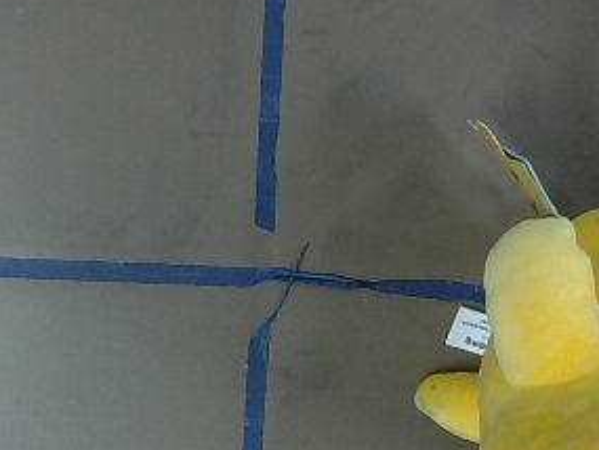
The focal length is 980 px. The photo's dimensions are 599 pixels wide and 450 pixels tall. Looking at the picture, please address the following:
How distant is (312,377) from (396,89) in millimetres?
144

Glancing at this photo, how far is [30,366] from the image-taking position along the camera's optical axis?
46.2 cm

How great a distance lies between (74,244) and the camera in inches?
18.16

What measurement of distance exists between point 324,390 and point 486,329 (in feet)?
0.273

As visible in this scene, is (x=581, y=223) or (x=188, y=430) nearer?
(x=581, y=223)

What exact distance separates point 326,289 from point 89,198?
12.2 cm

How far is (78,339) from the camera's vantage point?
0.464m

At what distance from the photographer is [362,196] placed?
47.5 centimetres

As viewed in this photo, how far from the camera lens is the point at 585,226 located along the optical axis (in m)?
0.422

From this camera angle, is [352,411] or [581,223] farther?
[352,411]

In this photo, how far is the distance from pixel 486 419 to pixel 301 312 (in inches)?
5.55

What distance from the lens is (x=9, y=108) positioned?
1.492 feet

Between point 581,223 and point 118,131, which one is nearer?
point 581,223

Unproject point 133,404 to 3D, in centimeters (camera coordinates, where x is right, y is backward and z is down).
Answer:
(-8.1, -46.8, 8.8)

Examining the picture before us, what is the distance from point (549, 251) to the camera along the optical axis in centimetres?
35.2

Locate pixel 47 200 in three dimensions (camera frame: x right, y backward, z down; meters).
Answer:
(-0.120, -0.459, -0.012)

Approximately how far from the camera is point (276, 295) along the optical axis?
47.3 cm

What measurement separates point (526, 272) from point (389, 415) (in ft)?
0.509

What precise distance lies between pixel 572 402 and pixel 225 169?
0.206 meters

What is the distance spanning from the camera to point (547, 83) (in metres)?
0.481

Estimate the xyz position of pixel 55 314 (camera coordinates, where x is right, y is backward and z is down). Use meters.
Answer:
(-0.118, -0.462, 0.043)
